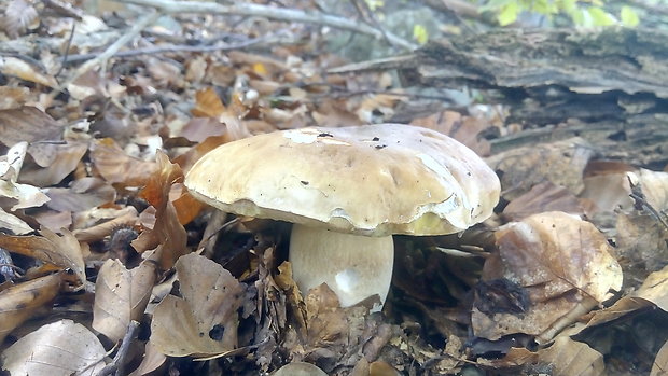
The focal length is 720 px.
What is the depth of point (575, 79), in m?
0.502
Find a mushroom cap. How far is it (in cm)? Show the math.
Pixel: (351, 180)
Endpoints: (188, 173), (498, 186)
Size in the image = √((498 − 188)² + (186 − 173)²) = 310 px
Physical size ≈ 13.0 cm
Depth = focal length × physical size ÷ size in the image = 720 × 13.0 ÷ 310 = 30.2 cm
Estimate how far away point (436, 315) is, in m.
0.365
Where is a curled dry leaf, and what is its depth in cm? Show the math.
Pixel: (547, 275)
Endpoints: (473, 330), (602, 235)
Size in the image = √((602 − 473)² + (330 − 235)²) = 160 px
Physical size ≈ 7.8 cm
Depth = focal length × physical size ÷ size in the image = 720 × 7.8 ÷ 160 = 35.1 cm
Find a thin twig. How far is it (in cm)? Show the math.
Pixel: (172, 50)
Endpoints: (67, 58), (272, 41)
Size in the image = √((272 − 67)² + (58 − 41)²) = 206 px
Physical size ≈ 17.7 cm
Depth = focal length × physical size ÷ size in the image = 720 × 17.7 ÷ 206 = 61.9 cm
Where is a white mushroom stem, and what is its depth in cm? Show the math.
Pixel: (342, 263)
Endpoints: (290, 250), (391, 276)
Size in the image = √((391 − 290)² + (276 − 250)²) = 104 px
Physical size ≈ 5.0 cm
Depth = focal length × physical size ÷ size in the image = 720 × 5.0 ÷ 104 = 34.6 cm
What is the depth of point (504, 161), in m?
0.477
